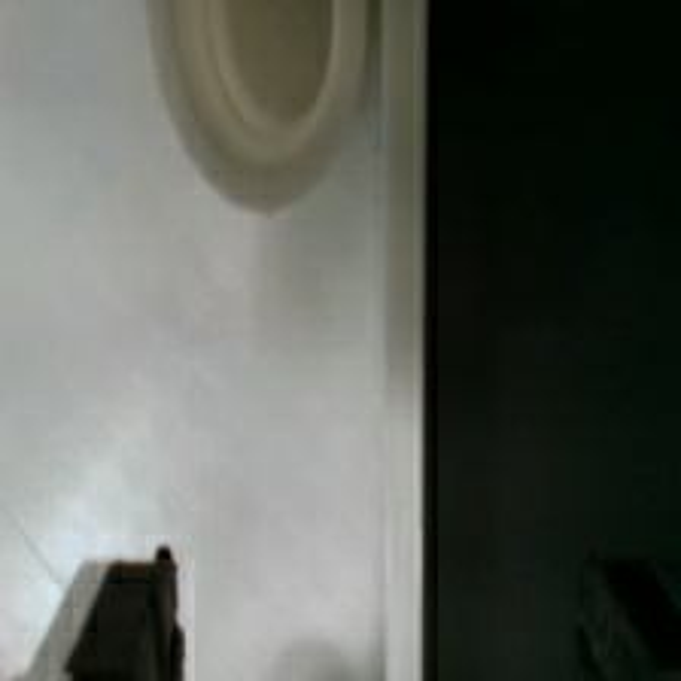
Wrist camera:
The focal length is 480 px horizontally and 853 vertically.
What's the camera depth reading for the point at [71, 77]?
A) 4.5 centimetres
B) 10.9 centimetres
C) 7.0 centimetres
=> B
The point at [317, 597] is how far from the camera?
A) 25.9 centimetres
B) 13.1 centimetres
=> B
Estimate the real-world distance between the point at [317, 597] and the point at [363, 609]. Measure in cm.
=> 1.3 centimetres
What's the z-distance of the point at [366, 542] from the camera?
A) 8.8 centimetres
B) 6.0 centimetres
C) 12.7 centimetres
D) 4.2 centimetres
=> C
